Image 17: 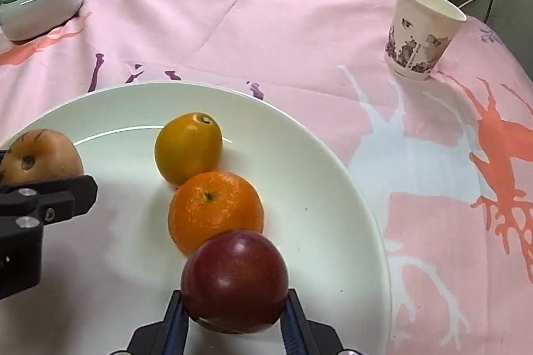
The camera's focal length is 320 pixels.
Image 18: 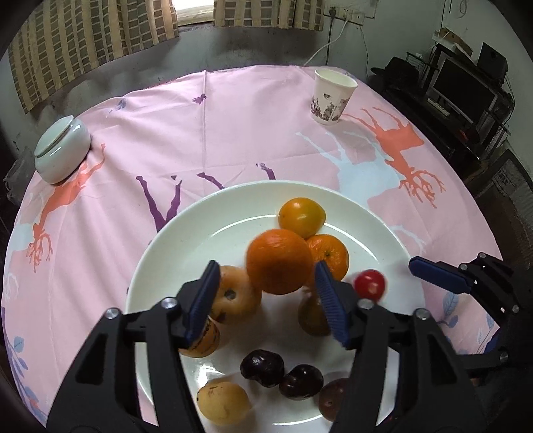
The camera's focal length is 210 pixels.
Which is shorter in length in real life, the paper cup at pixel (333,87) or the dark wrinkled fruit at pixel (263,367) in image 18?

dark wrinkled fruit

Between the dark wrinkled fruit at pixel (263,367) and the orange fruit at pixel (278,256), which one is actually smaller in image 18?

dark wrinkled fruit

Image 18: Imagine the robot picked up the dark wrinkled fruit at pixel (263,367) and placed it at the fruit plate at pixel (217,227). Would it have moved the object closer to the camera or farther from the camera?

farther

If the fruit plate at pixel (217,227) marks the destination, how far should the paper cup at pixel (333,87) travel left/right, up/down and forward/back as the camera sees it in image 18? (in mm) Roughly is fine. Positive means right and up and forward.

(-144, -197, -71)

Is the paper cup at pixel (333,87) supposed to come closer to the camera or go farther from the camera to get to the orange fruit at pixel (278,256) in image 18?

closer

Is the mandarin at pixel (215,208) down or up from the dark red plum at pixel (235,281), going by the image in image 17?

up

